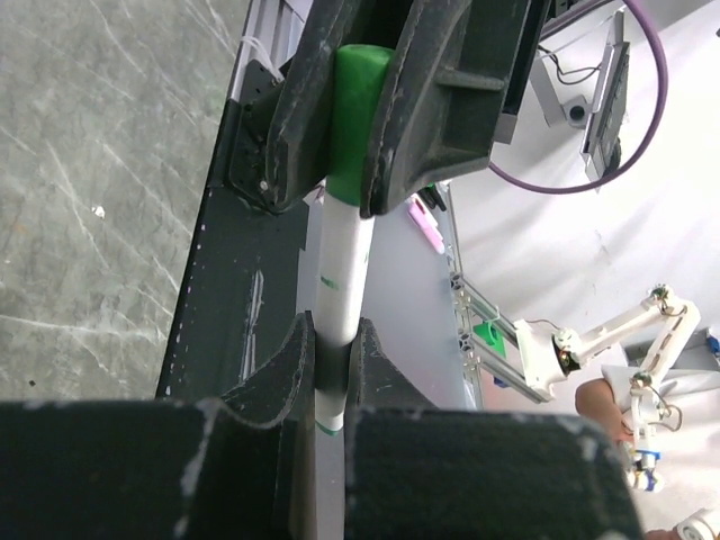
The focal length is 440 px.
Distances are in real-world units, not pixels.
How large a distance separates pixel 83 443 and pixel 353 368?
0.07 metres

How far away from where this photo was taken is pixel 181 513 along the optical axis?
3.1 cm

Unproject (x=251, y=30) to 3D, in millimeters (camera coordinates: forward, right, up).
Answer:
(547, -134, 303)

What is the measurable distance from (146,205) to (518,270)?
1.28 metres

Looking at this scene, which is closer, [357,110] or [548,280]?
[357,110]

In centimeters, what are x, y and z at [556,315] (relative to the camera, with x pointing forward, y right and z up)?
(168.3, 75.9, -16.4)

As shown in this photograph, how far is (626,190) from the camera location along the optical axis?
1184 millimetres

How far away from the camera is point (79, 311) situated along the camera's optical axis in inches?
10.81

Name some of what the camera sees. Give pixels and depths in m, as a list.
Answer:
- white pen [343,270]: 0.111 m
- green cap [360,113]: 0.084 m

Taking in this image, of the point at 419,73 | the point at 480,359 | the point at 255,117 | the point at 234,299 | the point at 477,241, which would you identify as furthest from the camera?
the point at 477,241

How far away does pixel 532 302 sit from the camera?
1582 millimetres

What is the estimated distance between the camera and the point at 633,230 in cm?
132.0

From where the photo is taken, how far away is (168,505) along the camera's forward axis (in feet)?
0.10

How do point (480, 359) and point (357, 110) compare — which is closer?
point (357, 110)

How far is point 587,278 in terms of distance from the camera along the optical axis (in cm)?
150.1

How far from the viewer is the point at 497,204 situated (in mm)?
1157

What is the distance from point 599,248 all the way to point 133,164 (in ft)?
4.58

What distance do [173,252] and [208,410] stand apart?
0.34 metres
